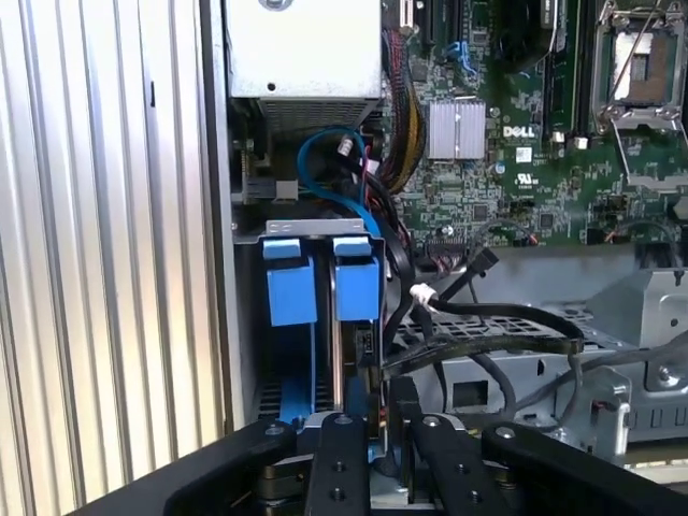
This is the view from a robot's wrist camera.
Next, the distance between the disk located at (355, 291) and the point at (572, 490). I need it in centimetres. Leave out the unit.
12.3
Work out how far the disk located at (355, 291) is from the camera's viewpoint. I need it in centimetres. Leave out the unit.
19.7
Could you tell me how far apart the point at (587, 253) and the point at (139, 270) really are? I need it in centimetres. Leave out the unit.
37.9
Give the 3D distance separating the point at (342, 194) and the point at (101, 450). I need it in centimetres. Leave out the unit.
29.7
